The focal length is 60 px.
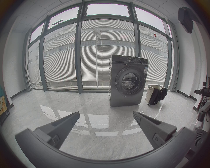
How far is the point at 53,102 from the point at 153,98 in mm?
2041

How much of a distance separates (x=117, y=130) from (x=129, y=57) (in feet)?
3.022

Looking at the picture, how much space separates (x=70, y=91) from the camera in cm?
148.0

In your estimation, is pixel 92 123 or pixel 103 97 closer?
pixel 92 123

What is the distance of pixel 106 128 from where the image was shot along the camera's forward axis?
560mm

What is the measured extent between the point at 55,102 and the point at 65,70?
0.887 metres

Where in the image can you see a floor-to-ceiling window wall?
[63,54]

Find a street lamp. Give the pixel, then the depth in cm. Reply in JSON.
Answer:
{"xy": [96, 32], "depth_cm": 107.4}

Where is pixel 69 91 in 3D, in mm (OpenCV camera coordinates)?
(-1043, 216, 1480)

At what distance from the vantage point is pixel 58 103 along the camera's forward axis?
942 millimetres

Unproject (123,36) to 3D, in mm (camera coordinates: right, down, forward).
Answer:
(456, -1179, 1109)

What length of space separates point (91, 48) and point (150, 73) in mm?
1795

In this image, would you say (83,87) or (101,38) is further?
(83,87)

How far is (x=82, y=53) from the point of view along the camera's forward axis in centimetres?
124.8

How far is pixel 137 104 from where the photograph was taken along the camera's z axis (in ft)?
3.088

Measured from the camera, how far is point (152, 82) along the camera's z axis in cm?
150.2

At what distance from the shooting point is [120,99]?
0.884m

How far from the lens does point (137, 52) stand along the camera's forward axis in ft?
3.722

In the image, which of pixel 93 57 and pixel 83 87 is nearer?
pixel 93 57
